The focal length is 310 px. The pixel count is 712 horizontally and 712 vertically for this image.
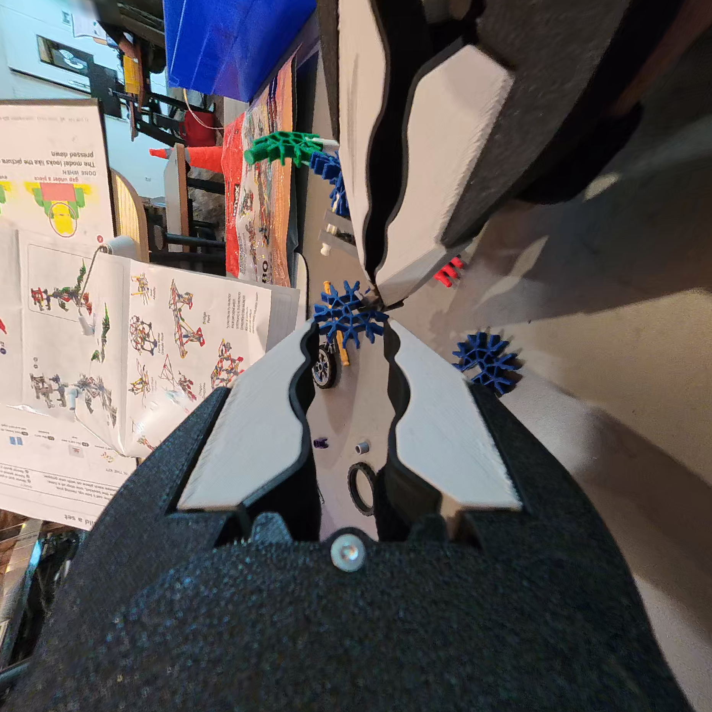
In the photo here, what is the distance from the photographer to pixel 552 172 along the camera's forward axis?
0.256 ft

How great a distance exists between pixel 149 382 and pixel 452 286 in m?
0.258

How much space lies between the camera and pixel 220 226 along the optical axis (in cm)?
357.7

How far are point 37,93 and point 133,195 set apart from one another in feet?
23.368

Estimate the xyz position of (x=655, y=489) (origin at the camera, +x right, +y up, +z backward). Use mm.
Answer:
(116, -51, -120)

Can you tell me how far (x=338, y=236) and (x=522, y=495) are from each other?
0.486 ft

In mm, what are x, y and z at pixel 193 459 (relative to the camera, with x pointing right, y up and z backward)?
(-37, -24, -71)

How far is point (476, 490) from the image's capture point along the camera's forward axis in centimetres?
6.5

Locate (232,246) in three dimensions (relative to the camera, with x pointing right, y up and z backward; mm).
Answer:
(-227, 204, -567)

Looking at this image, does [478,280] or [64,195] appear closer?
[478,280]

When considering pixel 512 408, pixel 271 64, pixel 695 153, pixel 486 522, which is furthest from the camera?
pixel 271 64

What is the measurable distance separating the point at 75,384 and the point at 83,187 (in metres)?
0.193

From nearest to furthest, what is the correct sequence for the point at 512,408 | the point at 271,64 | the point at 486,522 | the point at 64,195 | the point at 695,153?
the point at 486,522 < the point at 695,153 < the point at 512,408 < the point at 64,195 < the point at 271,64

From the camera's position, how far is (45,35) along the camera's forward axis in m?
4.160

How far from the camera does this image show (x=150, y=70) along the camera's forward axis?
3.021m

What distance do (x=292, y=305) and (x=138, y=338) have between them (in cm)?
13.4

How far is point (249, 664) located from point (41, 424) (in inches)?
17.85

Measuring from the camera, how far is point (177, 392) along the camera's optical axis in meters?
0.260

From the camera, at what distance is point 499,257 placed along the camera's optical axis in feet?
0.535

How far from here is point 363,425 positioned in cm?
27.8

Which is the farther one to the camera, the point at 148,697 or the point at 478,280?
the point at 478,280

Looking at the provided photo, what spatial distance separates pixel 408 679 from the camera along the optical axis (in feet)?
0.129

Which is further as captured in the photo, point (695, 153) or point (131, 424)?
point (131, 424)
